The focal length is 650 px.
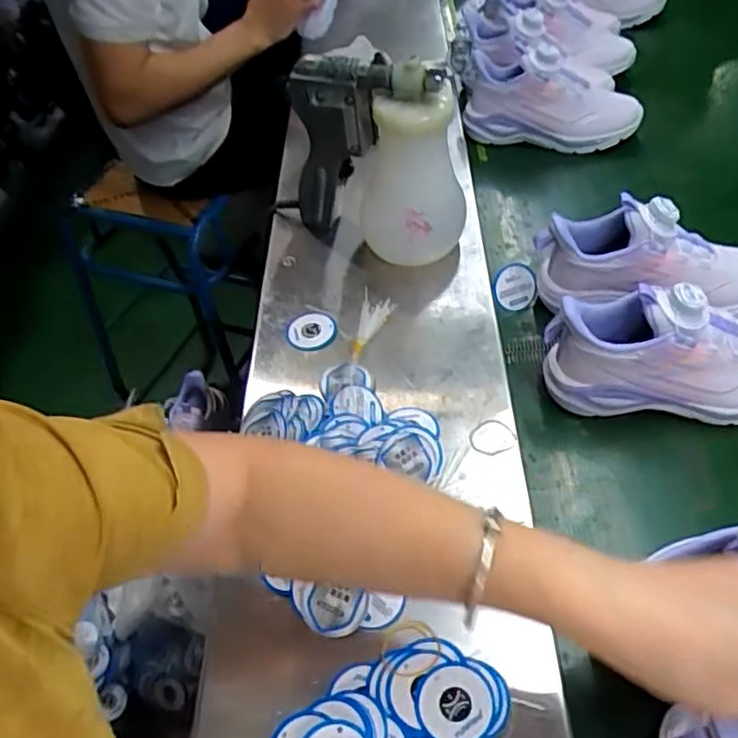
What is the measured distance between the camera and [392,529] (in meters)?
0.344

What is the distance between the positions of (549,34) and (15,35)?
1.542 m

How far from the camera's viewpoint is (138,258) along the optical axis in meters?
1.465

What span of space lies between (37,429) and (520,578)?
23.3 cm

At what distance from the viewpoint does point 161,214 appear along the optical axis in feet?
3.709

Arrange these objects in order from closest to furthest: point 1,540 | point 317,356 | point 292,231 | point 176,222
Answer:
1. point 1,540
2. point 317,356
3. point 292,231
4. point 176,222

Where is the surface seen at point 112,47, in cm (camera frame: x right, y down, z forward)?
(-29.3, -36.8, 73.8)

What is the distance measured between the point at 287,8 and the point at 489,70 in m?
0.279

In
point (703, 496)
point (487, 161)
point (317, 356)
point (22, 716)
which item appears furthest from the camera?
point (487, 161)

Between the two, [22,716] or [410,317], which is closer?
[22,716]

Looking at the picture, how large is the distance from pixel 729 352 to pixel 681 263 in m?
0.099

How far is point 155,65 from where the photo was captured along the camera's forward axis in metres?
0.811

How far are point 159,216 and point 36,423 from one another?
0.918 metres

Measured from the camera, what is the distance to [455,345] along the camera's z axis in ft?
1.961

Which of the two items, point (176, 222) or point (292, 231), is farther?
point (176, 222)

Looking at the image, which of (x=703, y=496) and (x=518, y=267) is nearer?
(x=703, y=496)

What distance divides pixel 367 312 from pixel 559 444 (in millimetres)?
203

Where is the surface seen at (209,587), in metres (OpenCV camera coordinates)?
(-0.198, 0.271, 0.799)

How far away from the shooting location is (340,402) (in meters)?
0.534

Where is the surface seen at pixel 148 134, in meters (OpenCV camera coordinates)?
(-0.345, -0.366, 1.009)

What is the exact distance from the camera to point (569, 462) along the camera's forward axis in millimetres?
543

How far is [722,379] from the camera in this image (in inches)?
20.70

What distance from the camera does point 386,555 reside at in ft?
1.127
